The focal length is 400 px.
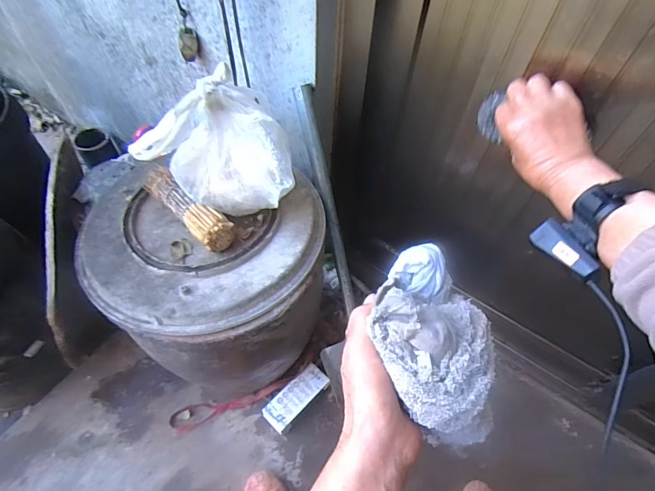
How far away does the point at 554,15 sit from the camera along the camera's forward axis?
398 millimetres

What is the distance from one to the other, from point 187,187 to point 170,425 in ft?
1.571

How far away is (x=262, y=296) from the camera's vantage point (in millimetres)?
460

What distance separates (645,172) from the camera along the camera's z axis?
1.408 ft

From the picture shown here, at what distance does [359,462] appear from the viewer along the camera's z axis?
24.8 cm

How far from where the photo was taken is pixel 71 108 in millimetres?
1037

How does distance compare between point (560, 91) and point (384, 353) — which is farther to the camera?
point (560, 91)

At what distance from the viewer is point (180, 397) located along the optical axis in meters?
0.758

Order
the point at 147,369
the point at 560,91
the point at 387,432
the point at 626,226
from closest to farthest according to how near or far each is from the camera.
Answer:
the point at 387,432 < the point at 626,226 < the point at 560,91 < the point at 147,369

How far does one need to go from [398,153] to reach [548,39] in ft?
0.868

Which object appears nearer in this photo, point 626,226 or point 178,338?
point 626,226

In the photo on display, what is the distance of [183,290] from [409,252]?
262 millimetres

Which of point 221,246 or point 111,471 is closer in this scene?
point 221,246

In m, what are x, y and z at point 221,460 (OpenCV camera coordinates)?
(-0.186, 0.378, 0.698)

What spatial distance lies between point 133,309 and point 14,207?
49.5 centimetres

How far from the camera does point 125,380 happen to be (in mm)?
764

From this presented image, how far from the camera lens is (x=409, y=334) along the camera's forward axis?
0.264 meters

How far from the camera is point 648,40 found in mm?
370

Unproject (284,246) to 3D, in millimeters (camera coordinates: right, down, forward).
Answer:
(-53, 1, 494)

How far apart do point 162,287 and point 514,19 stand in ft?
1.579

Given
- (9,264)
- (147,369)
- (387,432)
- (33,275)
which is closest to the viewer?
(387,432)

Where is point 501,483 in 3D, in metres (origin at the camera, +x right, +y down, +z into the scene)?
(0.318, 0.434, 0.724)

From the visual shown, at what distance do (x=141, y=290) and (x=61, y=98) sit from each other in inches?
33.75
